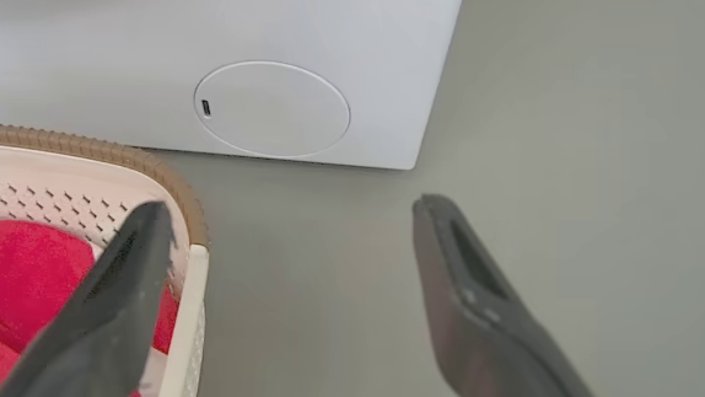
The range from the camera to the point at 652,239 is 48 centimetres.
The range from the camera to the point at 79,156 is 33 centimetres.
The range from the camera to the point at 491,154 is 51 centimetres.
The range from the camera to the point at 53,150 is 33 centimetres.
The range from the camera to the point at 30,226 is 37 centimetres.
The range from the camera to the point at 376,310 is 45 centimetres.
